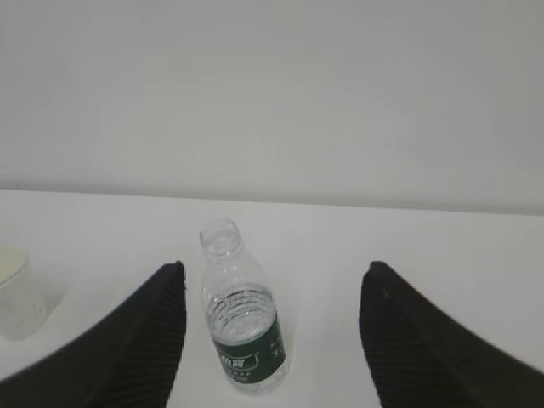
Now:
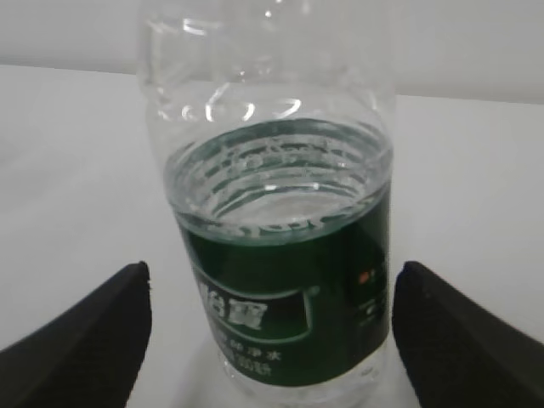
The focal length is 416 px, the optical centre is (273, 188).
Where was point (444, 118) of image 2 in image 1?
[318, 223]
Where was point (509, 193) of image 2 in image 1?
[343, 274]
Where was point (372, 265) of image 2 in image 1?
[274, 340]
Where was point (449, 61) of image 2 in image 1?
[319, 185]
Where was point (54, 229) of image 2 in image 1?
hidden
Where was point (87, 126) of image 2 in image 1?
[111, 251]
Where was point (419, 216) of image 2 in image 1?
[303, 293]
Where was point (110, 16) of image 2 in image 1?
[105, 165]
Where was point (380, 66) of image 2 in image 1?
[282, 188]
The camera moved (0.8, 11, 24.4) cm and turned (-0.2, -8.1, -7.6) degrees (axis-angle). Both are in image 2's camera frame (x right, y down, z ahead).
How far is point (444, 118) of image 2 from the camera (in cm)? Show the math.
Same point in image 1: (318, 223)
Lens distortion: small
With the camera's turn undone = (318, 223) rotated by (0.2, 8.1, 7.6) degrees = (374, 232)
Parallax in y = 232 − 118 = 114 px
Pixels from centre = 232 − 188 = 44 px
Depth = (focal length × move down − pixels from centre × move ahead) / parallax = (416 × 11 − 44 × 24.4) / 114 = (4576 − 1073.6) / 114 = 3502.4 / 114 = 30.7 cm
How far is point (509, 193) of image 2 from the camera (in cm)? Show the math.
Same point in image 1: (343, 274)
Lens distortion: small
With the camera's turn undone = (343, 274) rotated by (0.2, 8.1, 7.6) degrees = (393, 288)
Parallax in x = 393 − 509 = -116 px
Pixels from centre = 393 − 273 = 120 px
Depth = (focal length × move right − pixels from centre × move ahead) / parallax = (416 × 0.8 − 120 × 24.4) / (-116) = (332.8 − 2928) / (-116) = -2595.2 / (-116) = 22.4 cm
